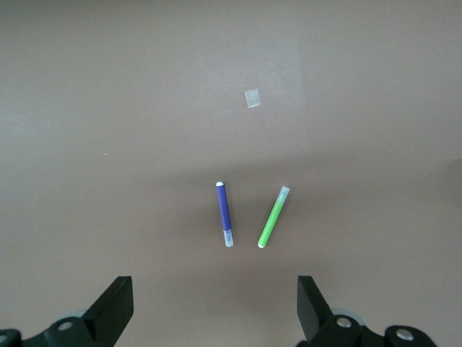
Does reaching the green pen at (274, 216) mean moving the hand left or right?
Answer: Right
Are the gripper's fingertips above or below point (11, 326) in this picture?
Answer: Above
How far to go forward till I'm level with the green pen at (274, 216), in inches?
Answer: 14.9 in
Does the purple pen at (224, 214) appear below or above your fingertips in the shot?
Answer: Above
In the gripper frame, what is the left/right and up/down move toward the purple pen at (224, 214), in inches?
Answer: Left: 0.3 in, down: 1.8 in
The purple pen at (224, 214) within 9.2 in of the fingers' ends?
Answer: Nope
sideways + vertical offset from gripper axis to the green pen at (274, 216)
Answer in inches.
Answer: Right: 3.6 in, down: 1.9 in
